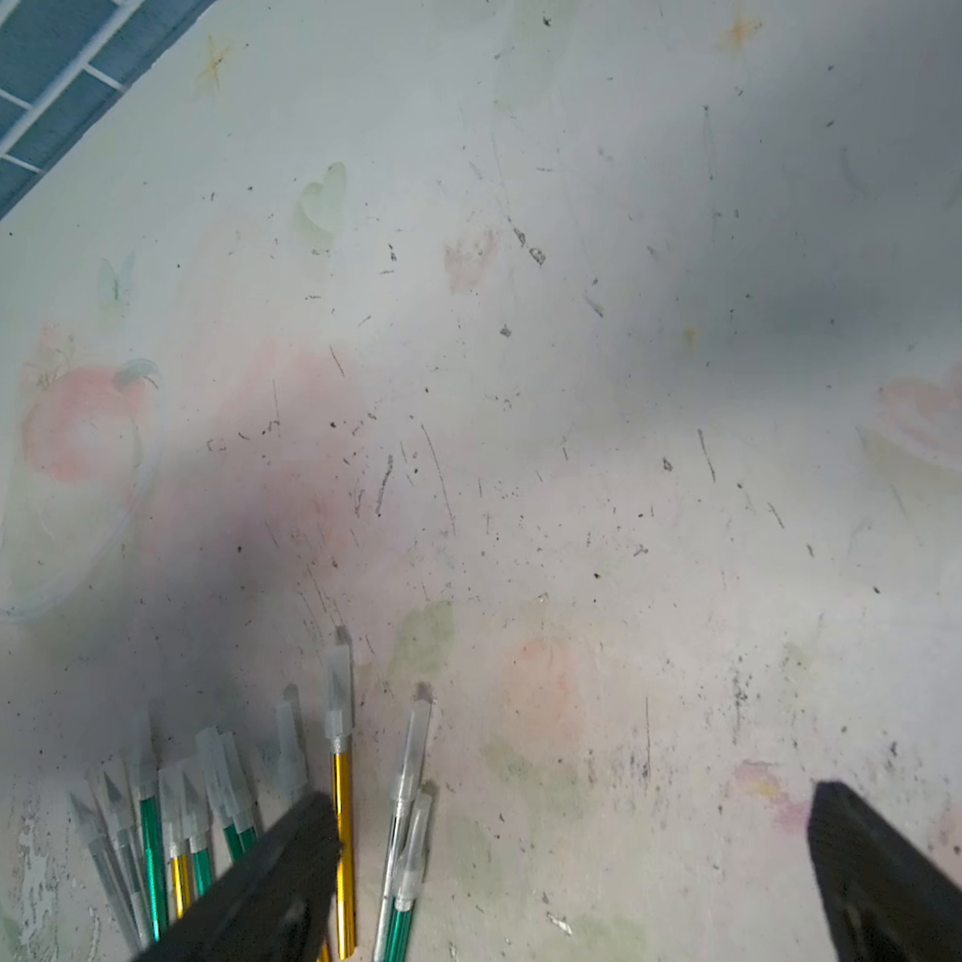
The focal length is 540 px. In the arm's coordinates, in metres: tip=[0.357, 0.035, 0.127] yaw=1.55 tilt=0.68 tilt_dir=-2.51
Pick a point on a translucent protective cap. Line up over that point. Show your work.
Translucent protective cap: at (417, 732)
Going straight down, the gripper lands at: (703, 665)
Gap right in the image ≈ -0.131 m
Gap up in the image ≈ -0.041 m
Image right, in the arm's axes = (cos(yaw), sin(yaw)) = (cos(1.55), sin(1.55)) = (0.021, 1.000)
Image up, in the arm's axes = (-sin(yaw), cos(yaw)) = (-1.000, 0.021)
Move = gap right · image right + gap up · image up = -0.131 · (0.021, 1.000) + (-0.041) · (-1.000, 0.021) = (0.038, -0.132) m
New position = tip + move = (0.357, 0.035) + (0.038, -0.132) = (0.395, -0.097) m
Distance to move = √(0.038² + (-0.132)²) = 0.137 m
Lined up before moving (within 0.02 m)? 0.137 ≥ 0.02, so no
